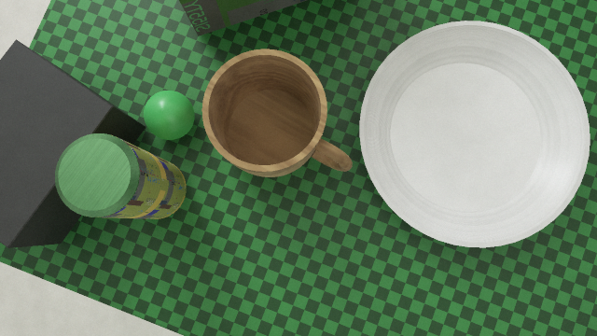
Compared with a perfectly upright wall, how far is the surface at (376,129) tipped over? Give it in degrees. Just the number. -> 51
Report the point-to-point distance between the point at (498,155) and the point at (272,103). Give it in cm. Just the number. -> 21
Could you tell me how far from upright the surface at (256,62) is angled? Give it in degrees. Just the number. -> 1
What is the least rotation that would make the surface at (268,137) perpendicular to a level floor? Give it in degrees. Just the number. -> 90
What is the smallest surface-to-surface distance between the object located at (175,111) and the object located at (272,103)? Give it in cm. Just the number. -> 2
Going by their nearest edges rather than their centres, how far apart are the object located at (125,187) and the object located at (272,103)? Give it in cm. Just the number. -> 4
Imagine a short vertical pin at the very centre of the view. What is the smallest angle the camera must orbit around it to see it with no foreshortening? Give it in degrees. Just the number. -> 83
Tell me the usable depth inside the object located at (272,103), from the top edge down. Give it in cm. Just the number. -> 8
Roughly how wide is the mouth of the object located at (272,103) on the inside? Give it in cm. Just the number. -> 8
